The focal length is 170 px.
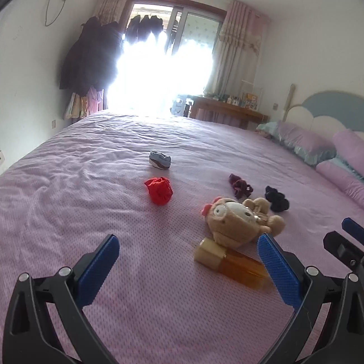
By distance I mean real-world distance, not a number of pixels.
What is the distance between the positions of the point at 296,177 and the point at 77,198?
83.8 cm

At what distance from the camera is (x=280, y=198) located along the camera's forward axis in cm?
36.2

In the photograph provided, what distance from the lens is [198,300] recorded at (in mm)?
163

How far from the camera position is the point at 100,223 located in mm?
237

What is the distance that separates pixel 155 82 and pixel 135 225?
2539mm

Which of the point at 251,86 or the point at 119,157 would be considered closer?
the point at 119,157

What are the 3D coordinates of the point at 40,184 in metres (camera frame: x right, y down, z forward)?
(-0.296, 0.003, 0.270)

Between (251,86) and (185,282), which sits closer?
(185,282)

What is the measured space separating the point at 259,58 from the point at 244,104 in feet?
2.964

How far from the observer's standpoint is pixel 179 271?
196mm

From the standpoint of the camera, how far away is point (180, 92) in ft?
6.593

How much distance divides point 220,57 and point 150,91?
116.4 cm

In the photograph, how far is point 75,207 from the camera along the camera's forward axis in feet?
0.818

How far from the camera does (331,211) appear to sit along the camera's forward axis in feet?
1.462

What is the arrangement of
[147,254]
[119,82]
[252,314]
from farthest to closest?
[119,82] → [147,254] → [252,314]

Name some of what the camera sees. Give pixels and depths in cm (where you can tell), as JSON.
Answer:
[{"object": "purple bedsheet", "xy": [62, 196], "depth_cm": 26.2}, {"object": "tan plush toy", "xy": [239, 221], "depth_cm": 21.8}, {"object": "headboard", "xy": [356, 112]}, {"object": "amber plastic bottle", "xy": [231, 266], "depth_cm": 19.5}]

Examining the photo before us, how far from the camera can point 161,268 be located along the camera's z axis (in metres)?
0.194

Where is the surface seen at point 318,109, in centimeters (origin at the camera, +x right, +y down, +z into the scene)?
(135.9, -74.9, 121.7)
